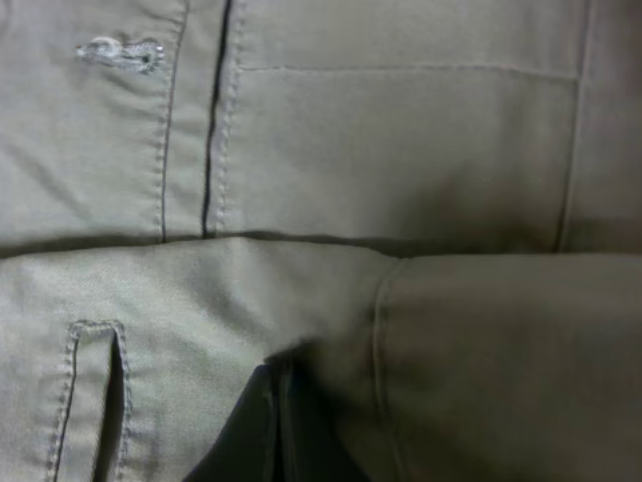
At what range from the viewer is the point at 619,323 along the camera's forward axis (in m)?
0.080

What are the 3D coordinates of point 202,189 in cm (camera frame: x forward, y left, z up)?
(10.5, 2.9, 1.3)

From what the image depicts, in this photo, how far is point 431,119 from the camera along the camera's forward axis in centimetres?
10.0

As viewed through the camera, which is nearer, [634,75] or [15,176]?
[634,75]

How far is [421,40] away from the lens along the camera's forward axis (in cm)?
10.1

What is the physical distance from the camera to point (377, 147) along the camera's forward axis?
10.2cm

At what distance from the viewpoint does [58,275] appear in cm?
10.7

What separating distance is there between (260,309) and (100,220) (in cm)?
5.0

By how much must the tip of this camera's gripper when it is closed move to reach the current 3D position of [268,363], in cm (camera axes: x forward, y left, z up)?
(0.2, 0.3, 0.7)

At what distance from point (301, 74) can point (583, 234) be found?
7.2cm

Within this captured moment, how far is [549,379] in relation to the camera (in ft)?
0.271

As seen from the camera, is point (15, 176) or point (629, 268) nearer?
point (629, 268)

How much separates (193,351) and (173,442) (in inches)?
0.89

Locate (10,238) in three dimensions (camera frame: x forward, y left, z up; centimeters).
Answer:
(11.4, 8.8, 0.1)

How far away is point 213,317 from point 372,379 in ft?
0.126

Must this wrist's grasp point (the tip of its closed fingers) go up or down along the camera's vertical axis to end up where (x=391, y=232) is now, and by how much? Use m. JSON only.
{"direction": "up", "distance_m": 0.036}

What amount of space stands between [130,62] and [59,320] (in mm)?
70

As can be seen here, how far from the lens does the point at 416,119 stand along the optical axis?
0.331 feet

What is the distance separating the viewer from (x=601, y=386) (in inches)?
3.16

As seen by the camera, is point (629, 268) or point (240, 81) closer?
point (629, 268)

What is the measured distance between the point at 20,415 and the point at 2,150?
0.239 feet

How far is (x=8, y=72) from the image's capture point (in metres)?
0.115

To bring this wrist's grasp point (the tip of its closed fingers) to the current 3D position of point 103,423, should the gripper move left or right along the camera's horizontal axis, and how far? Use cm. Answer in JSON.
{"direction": "left", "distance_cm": 4.5}

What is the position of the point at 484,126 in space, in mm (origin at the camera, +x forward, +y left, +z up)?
(99, -36, 25)

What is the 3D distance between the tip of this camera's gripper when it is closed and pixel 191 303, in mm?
30
